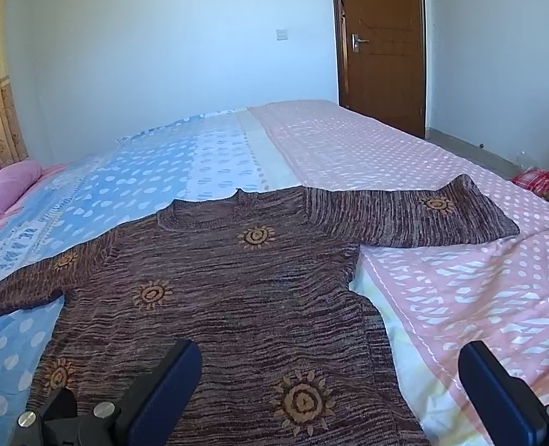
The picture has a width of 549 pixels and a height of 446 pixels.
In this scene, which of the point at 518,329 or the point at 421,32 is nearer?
the point at 518,329

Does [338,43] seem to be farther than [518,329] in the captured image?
Yes

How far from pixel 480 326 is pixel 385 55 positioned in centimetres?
270.6

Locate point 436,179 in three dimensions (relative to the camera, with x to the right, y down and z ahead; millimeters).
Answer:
(289, -85, 518)

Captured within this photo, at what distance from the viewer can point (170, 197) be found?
0.621 meters

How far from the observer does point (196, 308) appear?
1.086ft

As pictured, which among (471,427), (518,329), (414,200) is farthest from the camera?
(414,200)

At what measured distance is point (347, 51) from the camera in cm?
226.5

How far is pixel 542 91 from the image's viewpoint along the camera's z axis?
4.521ft

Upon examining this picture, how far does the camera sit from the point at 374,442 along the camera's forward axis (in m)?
0.177

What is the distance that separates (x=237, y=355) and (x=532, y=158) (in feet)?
7.564

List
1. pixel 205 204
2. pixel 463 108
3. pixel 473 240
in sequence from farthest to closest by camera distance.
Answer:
pixel 463 108, pixel 205 204, pixel 473 240

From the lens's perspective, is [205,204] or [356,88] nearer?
[205,204]

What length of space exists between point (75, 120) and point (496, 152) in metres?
3.311

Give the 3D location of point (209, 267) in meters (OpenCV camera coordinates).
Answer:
(-0.083, 0.054, 0.389)

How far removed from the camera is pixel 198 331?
0.300 m

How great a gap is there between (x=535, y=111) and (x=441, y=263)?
207.5cm

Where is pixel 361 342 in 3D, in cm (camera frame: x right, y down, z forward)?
(7.5, 10.6, 25.9)

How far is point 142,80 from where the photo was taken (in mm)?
2116

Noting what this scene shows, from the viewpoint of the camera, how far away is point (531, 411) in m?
0.048

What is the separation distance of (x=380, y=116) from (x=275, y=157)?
86.77 inches

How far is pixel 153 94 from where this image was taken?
2.179 metres

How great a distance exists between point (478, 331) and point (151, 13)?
264.6 cm
